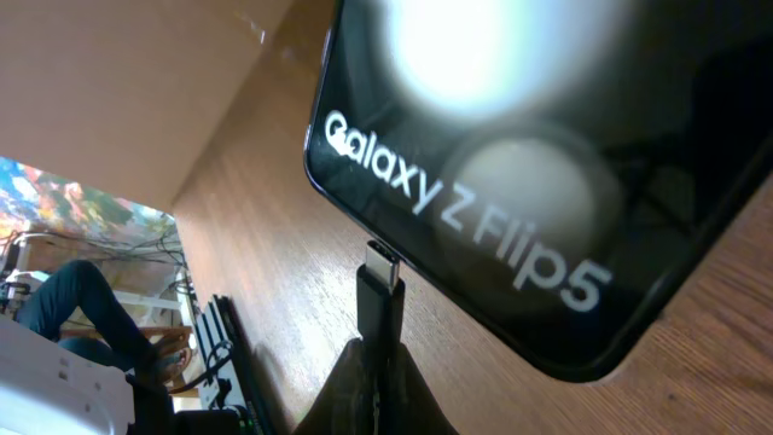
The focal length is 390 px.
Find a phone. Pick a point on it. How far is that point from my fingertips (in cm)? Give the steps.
Where the fingertips would meet: pixel (382, 360), depth ≈ 9.5 cm
Phone: pixel (540, 139), depth ≈ 5.4 cm
Ahead = object depth − fingertip depth = 5.4 − 9.5 = -4.1 cm
Right of the fingertips ≈ 2.2 cm
Down from the fingertips ≈ -4.5 cm
Distance = √(ahead² + right² + down²) = √((-4.1)² + 2.2² + (-4.5)²) = 6.5 cm
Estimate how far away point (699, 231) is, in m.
0.045
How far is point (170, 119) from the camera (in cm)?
72.3
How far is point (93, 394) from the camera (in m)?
0.268
